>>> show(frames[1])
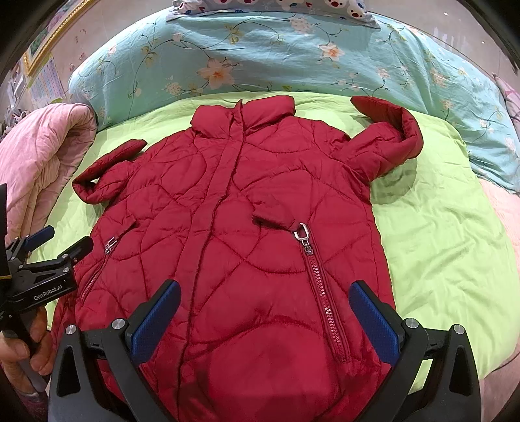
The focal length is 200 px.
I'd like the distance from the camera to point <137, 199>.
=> Point <137, 199> lies at roughly 299 mm from the camera.
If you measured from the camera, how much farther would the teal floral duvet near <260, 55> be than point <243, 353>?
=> The camera's distance to the teal floral duvet near <260, 55> is greater than its distance to point <243, 353> by 246 mm.
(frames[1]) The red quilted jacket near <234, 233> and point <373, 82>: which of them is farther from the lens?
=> Of the red quilted jacket near <234, 233> and point <373, 82>, the camera is farther from point <373, 82>.
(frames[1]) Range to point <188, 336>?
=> In camera coordinates, point <188, 336> has a depth of 163 mm.
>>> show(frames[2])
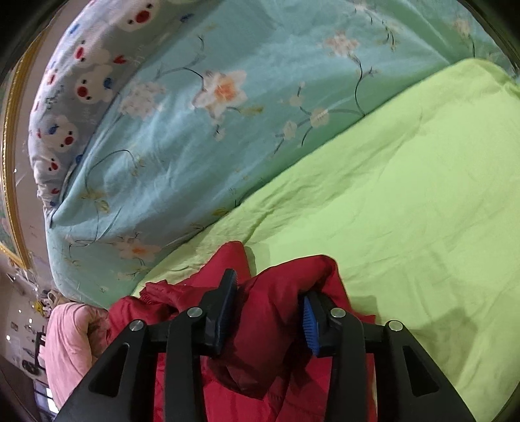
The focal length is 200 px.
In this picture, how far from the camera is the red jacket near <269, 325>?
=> The picture puts the red jacket near <269, 325> at a depth of 81 mm.
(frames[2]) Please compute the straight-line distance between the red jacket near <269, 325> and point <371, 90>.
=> The actual distance between the red jacket near <269, 325> and point <371, 90> is close to 282 mm.
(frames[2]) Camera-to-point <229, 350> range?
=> The picture puts point <229, 350> at a depth of 71 mm.
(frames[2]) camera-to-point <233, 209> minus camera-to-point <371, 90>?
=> Point <233, 209> is farther from the camera than point <371, 90> by 112 mm.
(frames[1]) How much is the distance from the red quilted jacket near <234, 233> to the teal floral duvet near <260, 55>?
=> distance from the red quilted jacket near <234, 233> to the teal floral duvet near <260, 55> is roughly 480 mm
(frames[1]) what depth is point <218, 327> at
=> From where the picture was taken, point <218, 327> is about 165 mm away.
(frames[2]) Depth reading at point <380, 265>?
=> The camera is separated from point <380, 265> by 169 mm.
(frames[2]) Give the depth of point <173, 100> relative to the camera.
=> In camera coordinates, point <173, 100> has a depth of 203 mm.
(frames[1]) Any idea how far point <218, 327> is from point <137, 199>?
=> Taking depth into account, point <218, 327> and point <137, 199> are 261 mm apart.
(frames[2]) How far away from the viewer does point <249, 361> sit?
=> The camera is separated from point <249, 361> by 70 mm.
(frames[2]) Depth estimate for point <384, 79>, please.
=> Point <384, 79> has a depth from the camera of 179 mm.
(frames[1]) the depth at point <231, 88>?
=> Point <231, 88> is at a depth of 483 mm.
